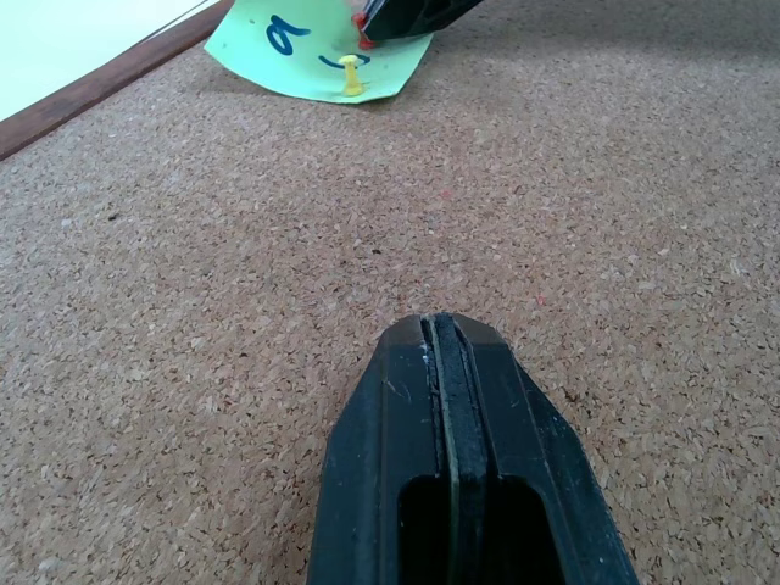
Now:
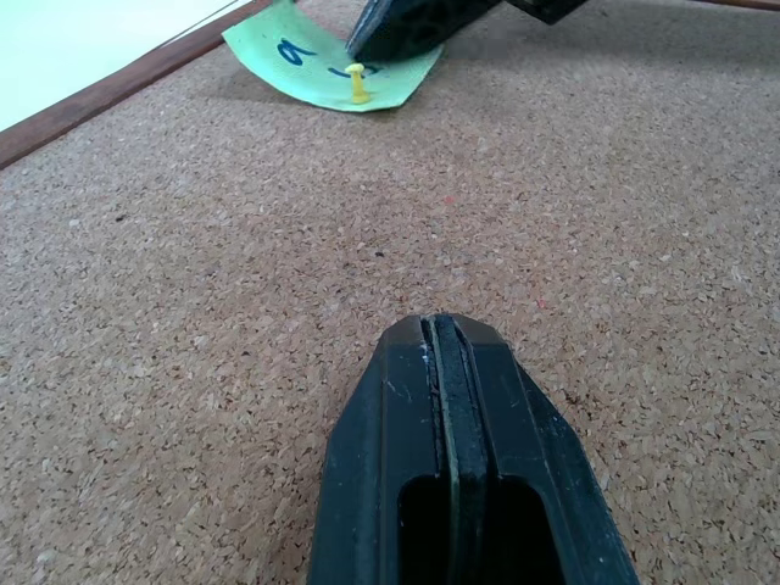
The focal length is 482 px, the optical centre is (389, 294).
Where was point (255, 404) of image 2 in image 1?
[254, 406]
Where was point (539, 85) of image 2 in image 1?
[535, 74]
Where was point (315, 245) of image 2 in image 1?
[311, 243]
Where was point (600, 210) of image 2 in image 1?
[598, 203]
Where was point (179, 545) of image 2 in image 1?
[181, 550]
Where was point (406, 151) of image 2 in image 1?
[401, 145]
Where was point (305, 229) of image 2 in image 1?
[301, 226]
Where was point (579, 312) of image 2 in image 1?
[578, 308]
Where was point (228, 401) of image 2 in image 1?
[227, 404]
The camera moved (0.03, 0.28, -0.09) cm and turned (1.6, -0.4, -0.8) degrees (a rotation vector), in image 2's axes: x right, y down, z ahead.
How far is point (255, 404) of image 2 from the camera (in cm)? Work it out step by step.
In image 1: (254, 406)
Lens distortion: small
Corrected for the turn = (254, 406) rotated by (-1.6, 0.4, 0.8) degrees = (255, 418)
Disparity in y = 418 − 404 = 14 px
Pixels from centre = 418 − 294 = 124 px
Depth = (focal length × move down − pixels from centre × move ahead) ÷ disparity = (482 × 0.28 − 124 × (-0.09)) ÷ 14 = (134.96 − (-11.16)) ÷ 14 = 146.12 ÷ 14 = 10.4 cm
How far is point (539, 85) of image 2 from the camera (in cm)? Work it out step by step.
In image 1: (535, 74)
Lens distortion: small
Corrected for the turn = (535, 74) rotated by (-1.6, 0.4, 0.8) degrees = (540, 92)
Disparity in y = 92 − 85 = 7 px, too small to triangulate
Estimated depth ≈ 18.5 cm
